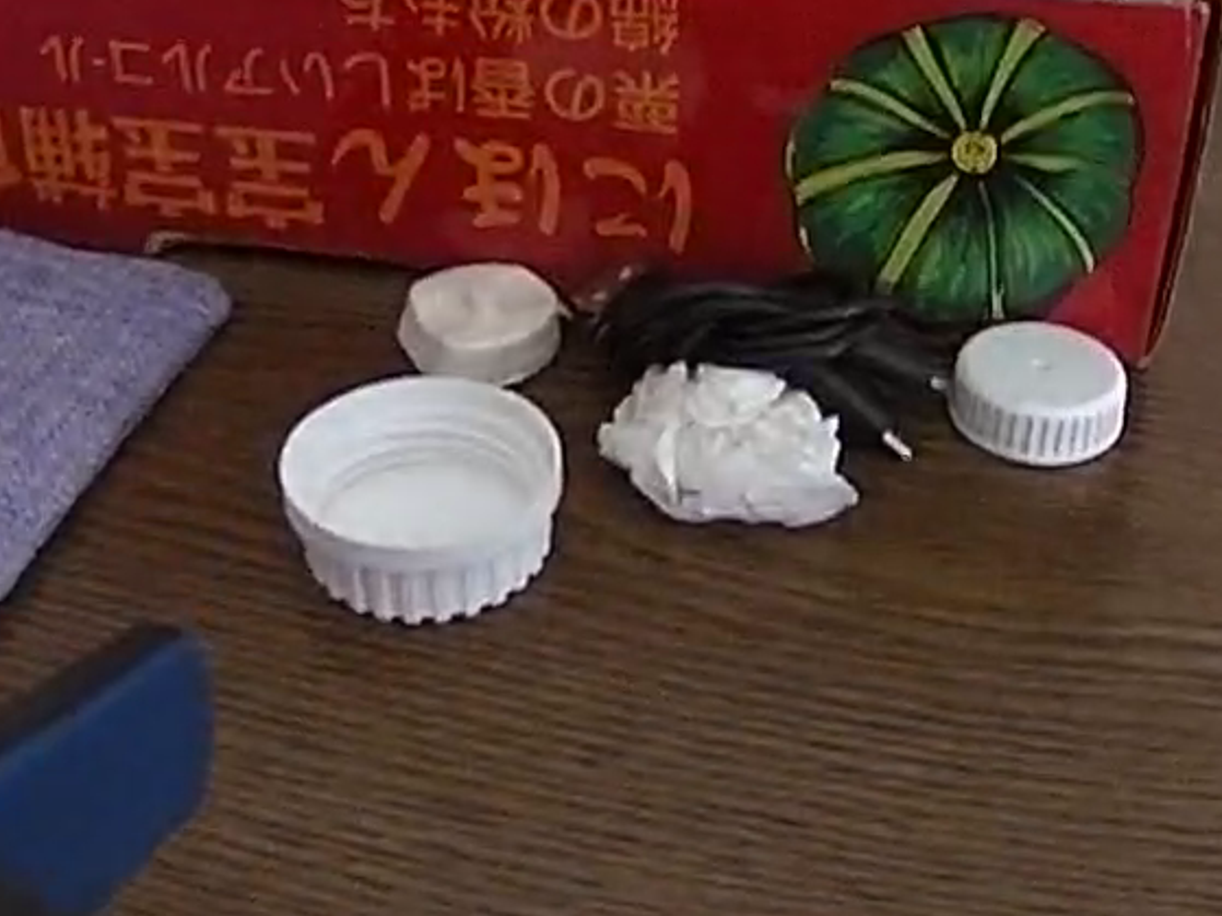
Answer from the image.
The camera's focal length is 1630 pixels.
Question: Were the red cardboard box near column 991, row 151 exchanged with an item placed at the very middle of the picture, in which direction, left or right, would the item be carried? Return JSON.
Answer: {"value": "right"}

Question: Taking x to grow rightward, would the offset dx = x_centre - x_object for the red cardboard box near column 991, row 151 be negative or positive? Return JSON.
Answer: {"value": "negative"}

